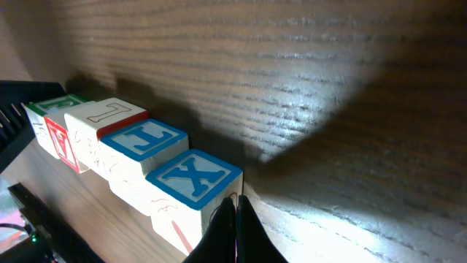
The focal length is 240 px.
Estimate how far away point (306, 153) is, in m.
0.081
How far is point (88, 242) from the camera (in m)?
0.345
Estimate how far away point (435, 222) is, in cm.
6.6
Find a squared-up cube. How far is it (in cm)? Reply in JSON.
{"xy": [197, 179], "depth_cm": 9.5}
